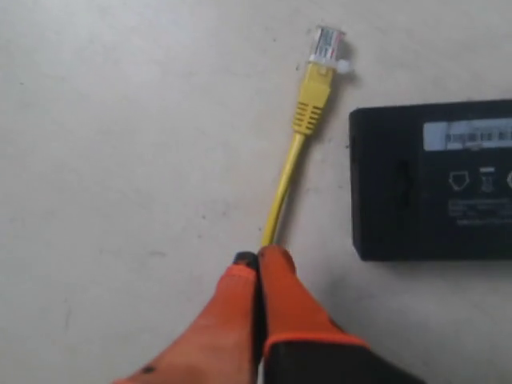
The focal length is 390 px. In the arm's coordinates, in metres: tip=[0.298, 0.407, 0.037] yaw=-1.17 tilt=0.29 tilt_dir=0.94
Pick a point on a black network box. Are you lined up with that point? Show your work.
Black network box: pixel (432, 193)
Spot straight below the gripper: (272, 248)
Gap right in the picture ≈ 0.054 m
Gap up in the picture ≈ 0.028 m
Picture right, in the arm's axes = (cos(yaw), sin(yaw)) = (cos(-1.17), sin(-1.17)) = (0.390, -0.921)
Picture up, in the arm's axes = (-sin(yaw), cos(yaw)) = (0.921, 0.390)
Move = gap right × picture right + gap up × picture up = 0.054 × (0.390, -0.921) + 0.028 × (0.921, 0.390) = (0.047, -0.039) m
Goal = tip + move = (0.298, 0.407) + (0.047, -0.039) = (0.345, 0.368) m
Length of the move = √(0.047² + (-0.039)²) = 0.061 m
Lined up (within 0.02 m)? 0.061 ≥ 0.02, so no
